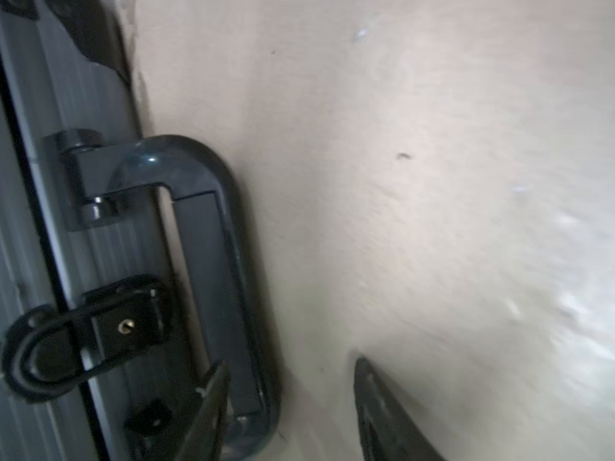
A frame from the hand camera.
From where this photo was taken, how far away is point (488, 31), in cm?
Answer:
I'd say 6.3 cm.
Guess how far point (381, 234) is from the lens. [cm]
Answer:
Maybe 8.6 cm.
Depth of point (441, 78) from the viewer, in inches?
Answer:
2.7 in, roughly.
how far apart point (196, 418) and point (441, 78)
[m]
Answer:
I get 0.104 m.
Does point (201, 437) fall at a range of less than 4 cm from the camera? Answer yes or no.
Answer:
No
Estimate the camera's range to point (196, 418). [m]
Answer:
Approximately 0.065 m.
